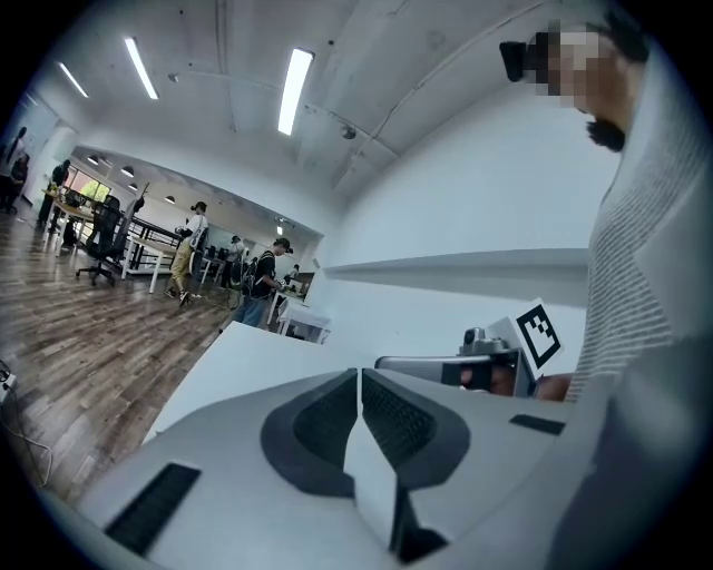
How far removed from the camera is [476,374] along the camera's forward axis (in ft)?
0.397

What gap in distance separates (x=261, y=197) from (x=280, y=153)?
105.3cm

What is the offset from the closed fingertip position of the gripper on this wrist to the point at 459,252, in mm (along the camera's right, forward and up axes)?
(485, 622, 215)

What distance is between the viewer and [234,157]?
7.481ft

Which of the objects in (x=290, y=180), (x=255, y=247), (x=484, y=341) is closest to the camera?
(x=484, y=341)

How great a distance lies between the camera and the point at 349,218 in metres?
2.741

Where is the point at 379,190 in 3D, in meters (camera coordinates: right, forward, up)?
(0.289, 2.031, 1.248)

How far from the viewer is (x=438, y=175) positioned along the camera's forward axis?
3.525ft

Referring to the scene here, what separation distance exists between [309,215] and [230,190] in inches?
60.71

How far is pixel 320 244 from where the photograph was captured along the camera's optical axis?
10.589ft

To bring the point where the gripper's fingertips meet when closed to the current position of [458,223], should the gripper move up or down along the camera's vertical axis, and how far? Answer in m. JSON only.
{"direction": "up", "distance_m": 0.389}

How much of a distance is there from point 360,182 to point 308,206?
107.5 centimetres

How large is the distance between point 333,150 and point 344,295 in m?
2.331

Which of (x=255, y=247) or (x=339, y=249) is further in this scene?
(x=255, y=247)

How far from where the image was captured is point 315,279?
3.281 m

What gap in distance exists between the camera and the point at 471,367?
0.123m

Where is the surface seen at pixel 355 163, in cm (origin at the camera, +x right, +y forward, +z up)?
(-2.2, 228.2, 191.5)

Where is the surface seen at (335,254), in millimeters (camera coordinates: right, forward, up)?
(-340, 2623, 496)

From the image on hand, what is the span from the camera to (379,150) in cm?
192.5

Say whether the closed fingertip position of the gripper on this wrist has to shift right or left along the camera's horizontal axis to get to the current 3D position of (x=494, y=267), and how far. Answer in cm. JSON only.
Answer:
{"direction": "right", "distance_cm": 66.7}

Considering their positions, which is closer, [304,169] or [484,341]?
[484,341]

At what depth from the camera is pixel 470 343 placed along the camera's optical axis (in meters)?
0.170

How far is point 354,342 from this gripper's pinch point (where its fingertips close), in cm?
152.1

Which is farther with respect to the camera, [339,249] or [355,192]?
[355,192]

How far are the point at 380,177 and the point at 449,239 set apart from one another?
6.469 feet

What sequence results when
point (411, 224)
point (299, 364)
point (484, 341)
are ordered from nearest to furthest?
1. point (484, 341)
2. point (299, 364)
3. point (411, 224)

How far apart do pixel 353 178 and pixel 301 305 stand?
232.6 cm
